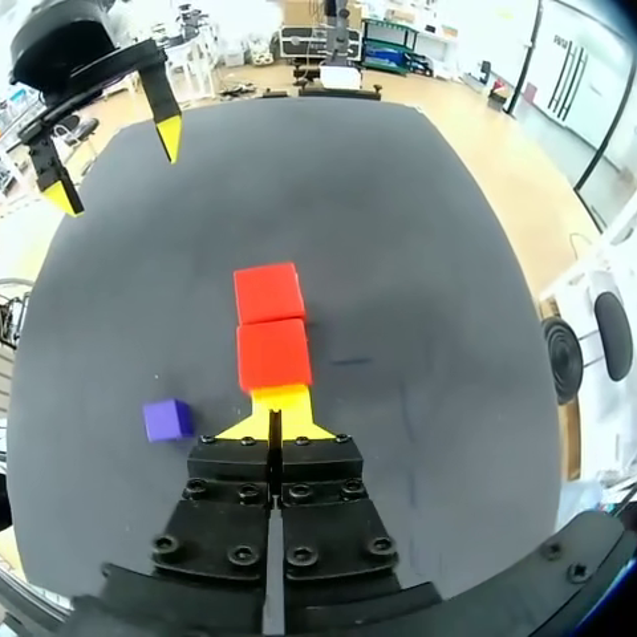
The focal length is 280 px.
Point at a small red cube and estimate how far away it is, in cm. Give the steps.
Position in the image: (272, 348)
Edges: (238, 358), (307, 351)
Span in the image = sqrt((307 - 238)**2 + (358 - 351)**2) = 69 px
True span ~ 3.0 cm
Depth = focal length * true span / span in the image = 280 * 3.0 / 69 = 12.2 cm
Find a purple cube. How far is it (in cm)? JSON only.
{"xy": [166, 418], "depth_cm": 18.9}
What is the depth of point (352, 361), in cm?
23.5
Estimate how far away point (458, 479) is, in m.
0.18
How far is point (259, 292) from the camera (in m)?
0.13
